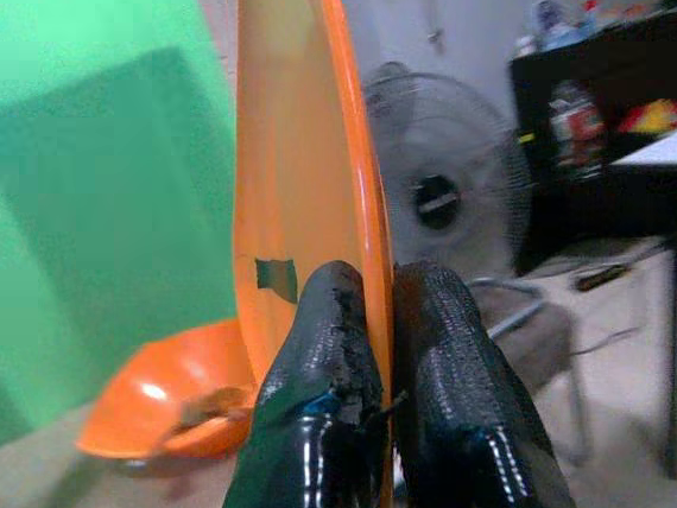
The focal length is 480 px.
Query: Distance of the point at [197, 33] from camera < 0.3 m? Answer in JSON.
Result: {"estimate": false}
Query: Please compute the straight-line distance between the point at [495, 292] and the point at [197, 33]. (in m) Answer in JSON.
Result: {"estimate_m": 0.747}
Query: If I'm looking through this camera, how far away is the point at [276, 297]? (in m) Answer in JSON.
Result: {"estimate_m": 0.204}
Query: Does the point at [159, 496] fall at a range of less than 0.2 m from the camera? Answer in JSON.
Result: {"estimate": false}
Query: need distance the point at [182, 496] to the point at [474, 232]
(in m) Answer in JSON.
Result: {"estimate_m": 0.663}
